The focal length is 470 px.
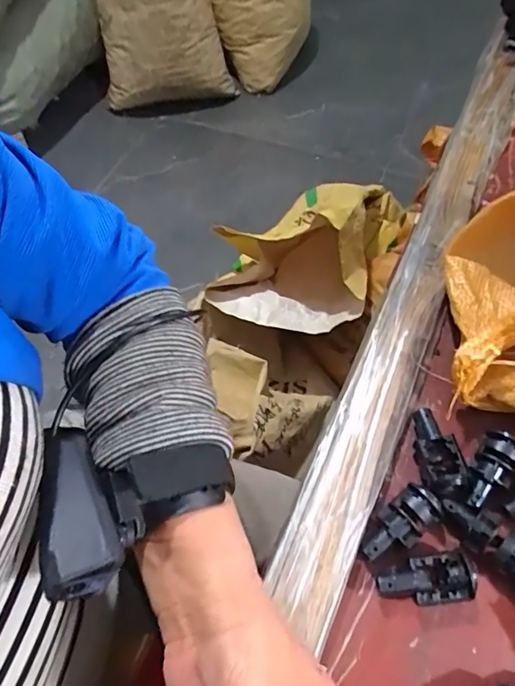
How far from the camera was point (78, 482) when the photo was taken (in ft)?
0.748

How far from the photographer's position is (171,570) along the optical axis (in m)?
0.215

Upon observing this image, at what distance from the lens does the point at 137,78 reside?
1.616m

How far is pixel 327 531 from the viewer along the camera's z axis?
0.283m

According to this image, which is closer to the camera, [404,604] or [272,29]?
[404,604]

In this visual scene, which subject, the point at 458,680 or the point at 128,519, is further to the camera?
the point at 458,680

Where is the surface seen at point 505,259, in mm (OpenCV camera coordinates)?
(193, -65, 368)

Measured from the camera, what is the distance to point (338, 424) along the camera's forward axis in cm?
31.6

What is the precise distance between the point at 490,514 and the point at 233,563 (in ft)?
0.559

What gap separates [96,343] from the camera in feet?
0.823

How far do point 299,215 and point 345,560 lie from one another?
1.023m

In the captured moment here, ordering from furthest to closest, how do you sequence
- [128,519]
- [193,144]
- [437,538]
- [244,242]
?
[193,144], [244,242], [437,538], [128,519]

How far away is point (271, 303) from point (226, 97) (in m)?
1.135

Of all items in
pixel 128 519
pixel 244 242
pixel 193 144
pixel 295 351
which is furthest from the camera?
pixel 193 144

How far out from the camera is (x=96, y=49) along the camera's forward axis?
1609 mm

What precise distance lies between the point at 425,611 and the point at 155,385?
202mm

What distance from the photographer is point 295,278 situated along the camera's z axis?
1010 millimetres

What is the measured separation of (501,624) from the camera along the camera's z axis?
27.0 cm

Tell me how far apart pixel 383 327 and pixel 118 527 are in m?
0.233

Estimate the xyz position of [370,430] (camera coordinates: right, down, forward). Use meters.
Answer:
(0.075, 0.058, 0.313)

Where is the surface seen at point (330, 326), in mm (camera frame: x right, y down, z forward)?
(125, -28, 807)

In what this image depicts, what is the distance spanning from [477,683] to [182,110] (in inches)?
69.89
